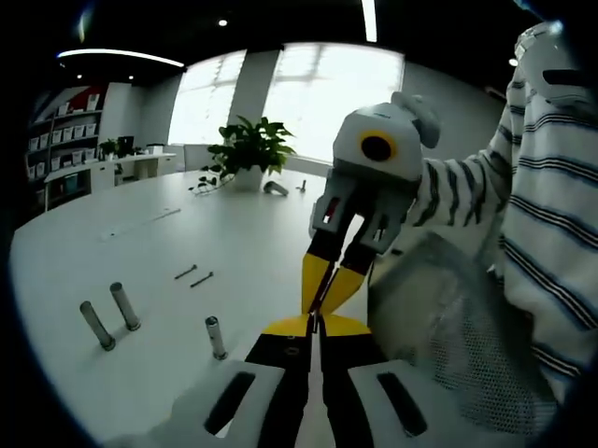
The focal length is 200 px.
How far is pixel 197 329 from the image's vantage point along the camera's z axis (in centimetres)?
20.0

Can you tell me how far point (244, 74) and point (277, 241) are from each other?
3267 mm

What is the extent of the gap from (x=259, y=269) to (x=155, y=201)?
1.785 feet

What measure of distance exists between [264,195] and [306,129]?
1962 mm

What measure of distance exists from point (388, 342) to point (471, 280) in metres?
0.16

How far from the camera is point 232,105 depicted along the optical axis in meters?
2.53

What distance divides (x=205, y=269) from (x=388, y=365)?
13.50 inches

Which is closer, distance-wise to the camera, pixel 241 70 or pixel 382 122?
pixel 382 122

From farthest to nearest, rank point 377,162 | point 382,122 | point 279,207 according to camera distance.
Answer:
point 279,207 > point 377,162 > point 382,122

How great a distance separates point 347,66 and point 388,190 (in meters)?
2.87

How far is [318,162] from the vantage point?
98.25 inches

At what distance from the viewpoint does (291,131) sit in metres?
2.49

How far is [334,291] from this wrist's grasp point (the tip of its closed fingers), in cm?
2.8

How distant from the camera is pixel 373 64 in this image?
1888 millimetres

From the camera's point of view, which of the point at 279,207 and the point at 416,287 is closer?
the point at 416,287

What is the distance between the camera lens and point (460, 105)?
1672mm

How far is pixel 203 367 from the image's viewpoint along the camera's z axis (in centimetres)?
15.3

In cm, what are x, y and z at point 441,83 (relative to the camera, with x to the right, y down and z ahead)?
(171.2, -192.4, 165.6)

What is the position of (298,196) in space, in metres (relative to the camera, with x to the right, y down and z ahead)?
(-0.069, -0.160, 0.980)

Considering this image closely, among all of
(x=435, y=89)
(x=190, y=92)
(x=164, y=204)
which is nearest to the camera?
(x=164, y=204)

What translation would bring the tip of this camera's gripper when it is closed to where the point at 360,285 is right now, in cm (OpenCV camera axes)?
(3.2, -1.7, 2.3)

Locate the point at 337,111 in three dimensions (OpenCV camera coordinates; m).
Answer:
(0.333, -1.533, 2.254)

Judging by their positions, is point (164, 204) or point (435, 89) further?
point (435, 89)

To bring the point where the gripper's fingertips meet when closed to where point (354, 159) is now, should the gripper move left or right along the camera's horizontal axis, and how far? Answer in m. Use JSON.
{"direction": "right", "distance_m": 0.031}

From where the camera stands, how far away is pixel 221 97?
2.62m

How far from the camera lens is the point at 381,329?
0.29 metres

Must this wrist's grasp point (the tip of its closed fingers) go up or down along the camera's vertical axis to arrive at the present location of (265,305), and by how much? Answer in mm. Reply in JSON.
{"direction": "down", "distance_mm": 57}
